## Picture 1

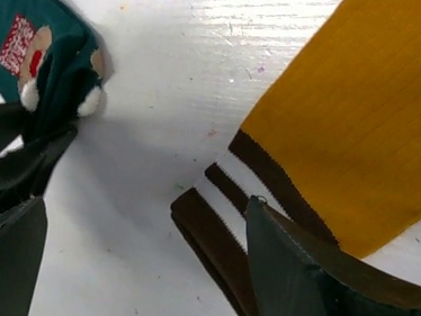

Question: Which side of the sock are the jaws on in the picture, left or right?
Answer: Left.

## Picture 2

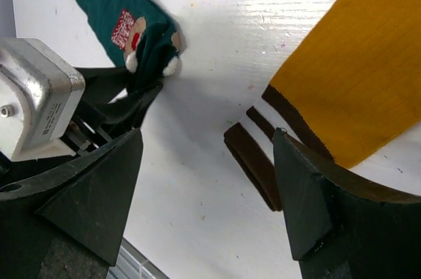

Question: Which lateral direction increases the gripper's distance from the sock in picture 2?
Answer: Left.

